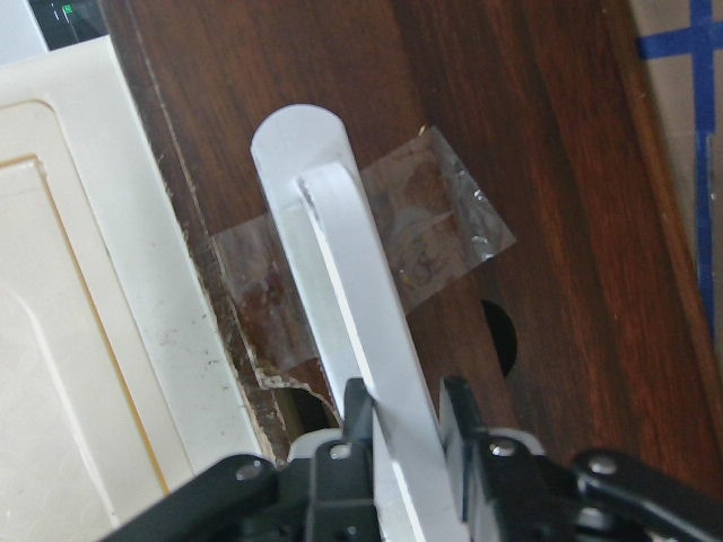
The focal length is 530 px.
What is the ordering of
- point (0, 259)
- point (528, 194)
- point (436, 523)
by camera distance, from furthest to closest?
1. point (528, 194)
2. point (0, 259)
3. point (436, 523)

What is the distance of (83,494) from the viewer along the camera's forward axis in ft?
0.67

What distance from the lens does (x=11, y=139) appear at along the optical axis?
190 millimetres

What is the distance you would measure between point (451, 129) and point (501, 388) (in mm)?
106

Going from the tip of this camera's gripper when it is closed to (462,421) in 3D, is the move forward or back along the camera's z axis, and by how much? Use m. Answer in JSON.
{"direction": "back", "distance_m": 0.036}

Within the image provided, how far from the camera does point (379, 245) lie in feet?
0.48

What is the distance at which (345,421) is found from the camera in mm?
124

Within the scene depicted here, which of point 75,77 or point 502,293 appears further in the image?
point 502,293

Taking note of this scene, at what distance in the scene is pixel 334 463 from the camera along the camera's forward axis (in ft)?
0.34

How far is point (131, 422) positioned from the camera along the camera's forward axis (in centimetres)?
20.4

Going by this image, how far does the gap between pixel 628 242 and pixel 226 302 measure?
0.572 ft

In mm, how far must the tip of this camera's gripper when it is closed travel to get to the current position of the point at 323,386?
41

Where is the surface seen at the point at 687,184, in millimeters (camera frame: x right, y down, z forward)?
(138, -37, 230)

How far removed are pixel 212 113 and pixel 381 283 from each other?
0.333 feet

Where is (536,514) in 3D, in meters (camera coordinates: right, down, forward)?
(0.026, 0.038, 0.082)

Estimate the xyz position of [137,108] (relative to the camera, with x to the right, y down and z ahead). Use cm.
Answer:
(-8.7, -5.9, 19.6)

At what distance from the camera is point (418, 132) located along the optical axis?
194 millimetres

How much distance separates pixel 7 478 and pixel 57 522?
2.5 centimetres

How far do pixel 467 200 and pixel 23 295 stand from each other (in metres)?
0.17

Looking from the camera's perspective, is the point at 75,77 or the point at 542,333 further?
the point at 542,333

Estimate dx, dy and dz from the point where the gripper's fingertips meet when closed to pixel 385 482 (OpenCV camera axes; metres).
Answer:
(-0.007, 0.029, 0.009)

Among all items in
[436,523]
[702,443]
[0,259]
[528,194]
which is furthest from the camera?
[702,443]

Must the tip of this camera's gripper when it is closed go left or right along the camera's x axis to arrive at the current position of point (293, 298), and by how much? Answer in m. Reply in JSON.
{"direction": "left", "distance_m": 0.039}

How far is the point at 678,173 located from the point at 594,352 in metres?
0.09

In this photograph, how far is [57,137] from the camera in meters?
0.19

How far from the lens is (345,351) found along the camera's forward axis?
16.8 cm

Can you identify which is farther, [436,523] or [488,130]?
[488,130]
